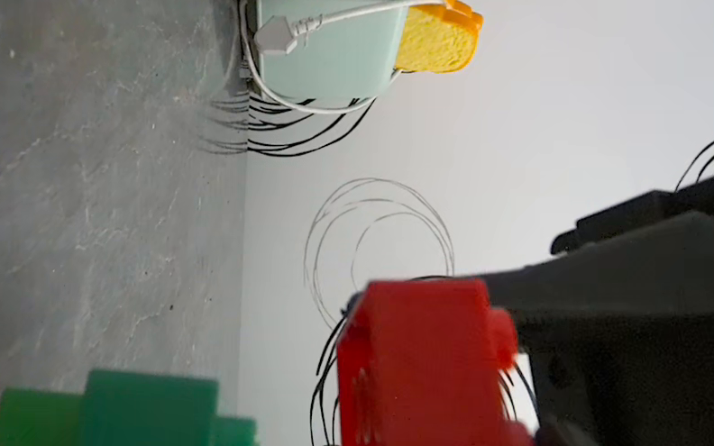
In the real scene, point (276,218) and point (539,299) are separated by 67 centimetres, point to point.
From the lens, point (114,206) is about 21 centimetres away.
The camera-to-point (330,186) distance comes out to 80 centimetres.
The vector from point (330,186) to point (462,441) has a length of 70 centimetres.
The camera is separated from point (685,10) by 83 centimetres.
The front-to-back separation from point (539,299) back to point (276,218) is 65 centimetres.
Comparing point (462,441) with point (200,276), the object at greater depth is point (200,276).
